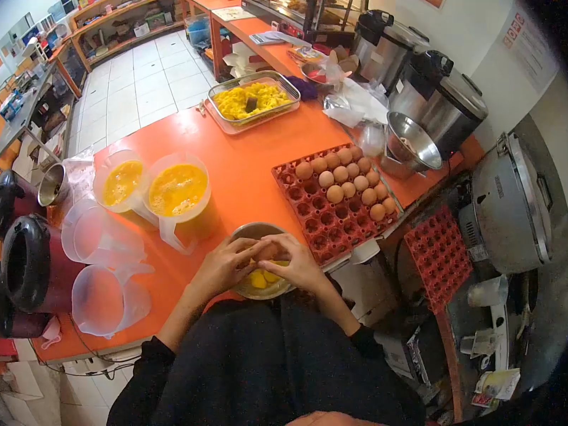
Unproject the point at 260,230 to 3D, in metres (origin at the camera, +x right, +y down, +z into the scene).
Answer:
(-0.052, 0.040, 0.482)

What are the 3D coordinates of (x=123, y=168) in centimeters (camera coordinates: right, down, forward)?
(-34.6, -9.8, 37.3)

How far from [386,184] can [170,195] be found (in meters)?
0.644

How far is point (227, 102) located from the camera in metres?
0.653

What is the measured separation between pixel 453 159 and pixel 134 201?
1.267 meters

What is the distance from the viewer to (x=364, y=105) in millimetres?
727

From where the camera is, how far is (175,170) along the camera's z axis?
0.382 meters

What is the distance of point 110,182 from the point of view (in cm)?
35.7

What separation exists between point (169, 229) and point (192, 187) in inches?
3.69

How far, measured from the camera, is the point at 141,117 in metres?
1.658

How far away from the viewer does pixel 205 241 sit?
0.514 meters

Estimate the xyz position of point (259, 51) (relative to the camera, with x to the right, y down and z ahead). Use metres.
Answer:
(-0.106, -0.903, 0.967)

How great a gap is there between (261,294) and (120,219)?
0.349 m

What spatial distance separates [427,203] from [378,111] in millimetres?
393

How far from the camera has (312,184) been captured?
0.584m

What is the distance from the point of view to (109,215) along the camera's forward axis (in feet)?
1.134

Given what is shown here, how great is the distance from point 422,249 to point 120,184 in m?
0.838

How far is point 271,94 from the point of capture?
2.360ft
